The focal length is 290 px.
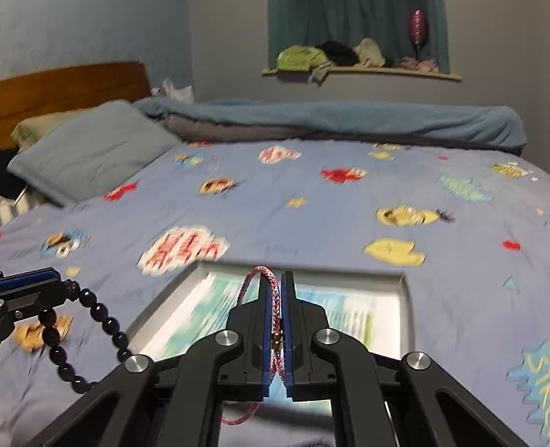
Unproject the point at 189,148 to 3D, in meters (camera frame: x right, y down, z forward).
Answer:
(-0.358, -0.311, 1.135)

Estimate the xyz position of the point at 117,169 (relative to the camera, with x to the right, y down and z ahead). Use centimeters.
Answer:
(-54.1, -18.0, 86.6)

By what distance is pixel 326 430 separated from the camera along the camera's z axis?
198 millimetres

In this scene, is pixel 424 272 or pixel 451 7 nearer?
pixel 424 272

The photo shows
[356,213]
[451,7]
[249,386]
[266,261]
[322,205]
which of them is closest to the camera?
[249,386]

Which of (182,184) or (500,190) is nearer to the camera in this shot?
(500,190)

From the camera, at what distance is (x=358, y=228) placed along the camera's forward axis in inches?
20.11

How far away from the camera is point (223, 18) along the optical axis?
196.6cm

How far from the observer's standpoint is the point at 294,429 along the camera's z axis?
20.3 centimetres

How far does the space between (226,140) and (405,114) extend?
0.770m

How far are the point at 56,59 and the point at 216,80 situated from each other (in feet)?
4.850

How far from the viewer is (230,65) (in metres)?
2.164

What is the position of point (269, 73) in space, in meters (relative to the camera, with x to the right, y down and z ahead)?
(-0.043, -1.223, 2.130)

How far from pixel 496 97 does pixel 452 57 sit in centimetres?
49.7

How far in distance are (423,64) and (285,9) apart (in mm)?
1267

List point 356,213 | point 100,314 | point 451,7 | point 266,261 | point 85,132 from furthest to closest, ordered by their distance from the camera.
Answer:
1. point 451,7
2. point 85,132
3. point 356,213
4. point 266,261
5. point 100,314

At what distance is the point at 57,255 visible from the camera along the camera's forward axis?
482mm

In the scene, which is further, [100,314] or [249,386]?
[100,314]

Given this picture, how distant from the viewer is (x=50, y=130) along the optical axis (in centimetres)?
84.7

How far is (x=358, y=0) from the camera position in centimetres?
206.1

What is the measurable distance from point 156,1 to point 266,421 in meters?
2.497

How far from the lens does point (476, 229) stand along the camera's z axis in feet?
1.460

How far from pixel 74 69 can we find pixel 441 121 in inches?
70.03
